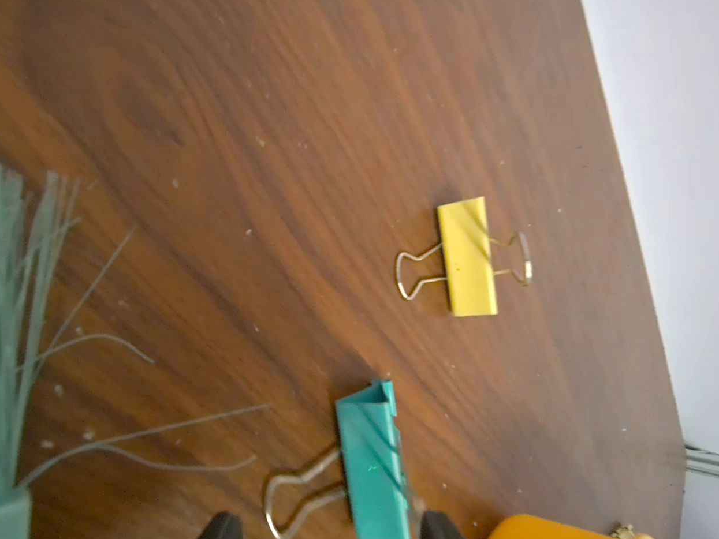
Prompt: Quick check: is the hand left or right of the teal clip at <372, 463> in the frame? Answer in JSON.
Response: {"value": "left"}

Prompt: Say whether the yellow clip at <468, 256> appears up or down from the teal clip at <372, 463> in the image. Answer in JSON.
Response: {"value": "up"}

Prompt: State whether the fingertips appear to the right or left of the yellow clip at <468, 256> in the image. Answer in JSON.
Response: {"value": "left"}

